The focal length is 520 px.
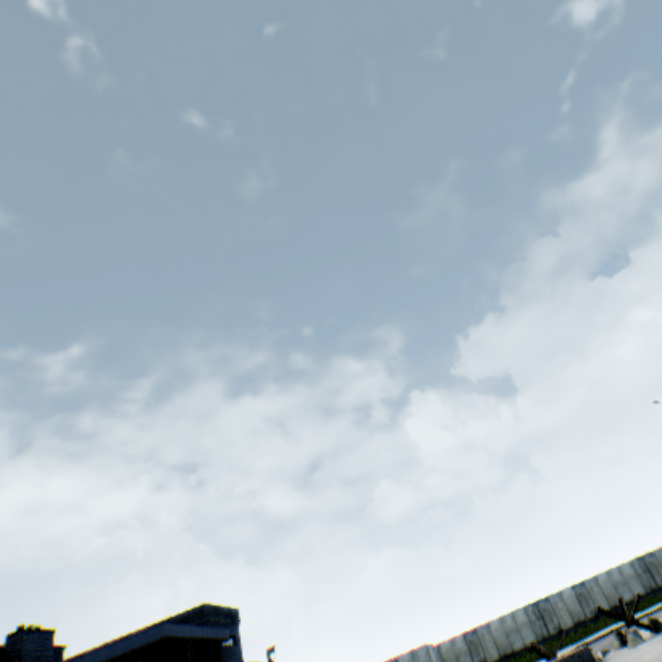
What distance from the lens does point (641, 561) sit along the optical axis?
156ft

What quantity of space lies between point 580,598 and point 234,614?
3663 cm

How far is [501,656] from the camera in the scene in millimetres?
47354

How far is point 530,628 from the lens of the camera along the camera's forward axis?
156ft

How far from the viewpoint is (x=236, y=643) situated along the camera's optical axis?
84.6ft

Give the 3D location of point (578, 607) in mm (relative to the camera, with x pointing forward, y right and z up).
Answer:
(47305, 23238, -25146)

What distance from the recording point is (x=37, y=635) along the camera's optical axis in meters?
26.5

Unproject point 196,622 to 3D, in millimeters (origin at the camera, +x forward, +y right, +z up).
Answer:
(23542, -5108, -11698)

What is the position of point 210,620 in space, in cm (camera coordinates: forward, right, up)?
(2396, -462, -1189)

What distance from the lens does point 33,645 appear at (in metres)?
26.1

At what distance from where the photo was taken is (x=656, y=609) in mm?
34293

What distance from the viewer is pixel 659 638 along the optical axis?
63.0 ft

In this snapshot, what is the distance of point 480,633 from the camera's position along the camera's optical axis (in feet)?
159
